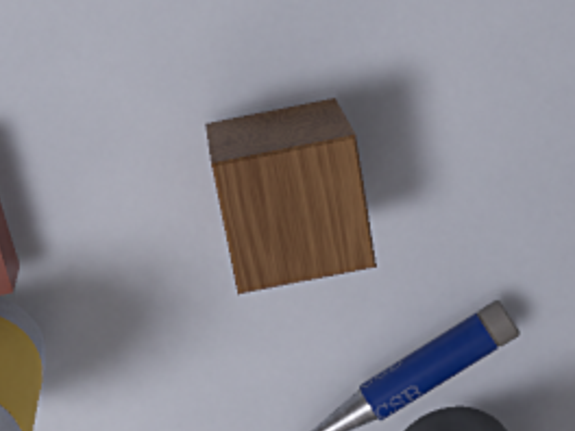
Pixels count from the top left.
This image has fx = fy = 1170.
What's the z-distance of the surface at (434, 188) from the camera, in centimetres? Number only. 42.7
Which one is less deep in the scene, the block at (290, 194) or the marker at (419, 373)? block
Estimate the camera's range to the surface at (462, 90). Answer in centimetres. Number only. 41.5
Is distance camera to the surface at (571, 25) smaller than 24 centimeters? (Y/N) N.
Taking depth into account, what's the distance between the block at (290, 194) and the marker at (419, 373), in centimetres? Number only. 10.3
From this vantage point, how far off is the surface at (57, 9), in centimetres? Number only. 38.9
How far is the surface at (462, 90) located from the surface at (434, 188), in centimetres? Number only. 3.7
